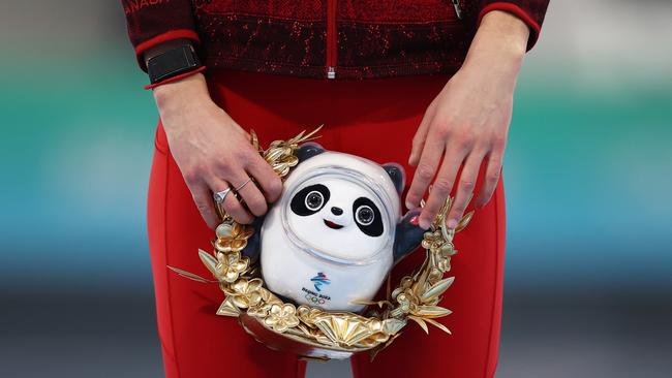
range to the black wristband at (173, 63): 1.169 metres
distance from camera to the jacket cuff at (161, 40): 1.183 metres
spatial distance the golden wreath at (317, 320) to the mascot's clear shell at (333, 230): 0.077 metres
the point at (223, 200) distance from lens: 1.146 metres
